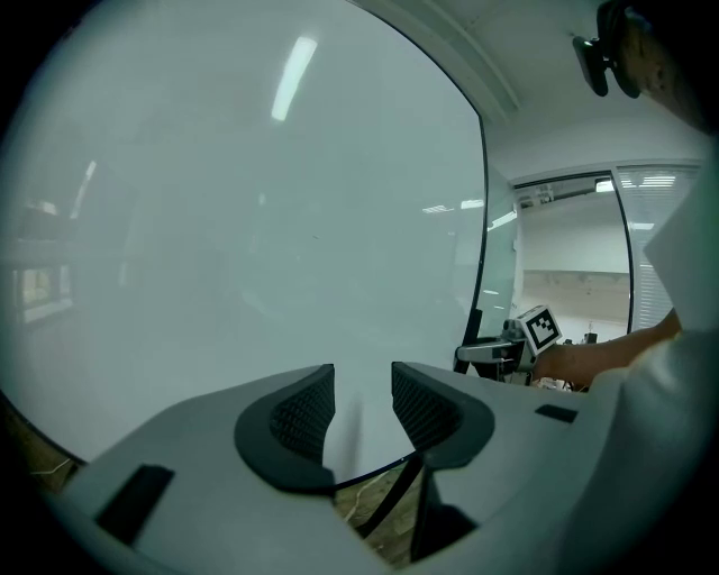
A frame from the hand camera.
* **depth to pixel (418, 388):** 6.7cm
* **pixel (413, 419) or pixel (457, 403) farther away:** Pixel (413, 419)
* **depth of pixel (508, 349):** 22.3cm
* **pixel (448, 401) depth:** 4.9cm
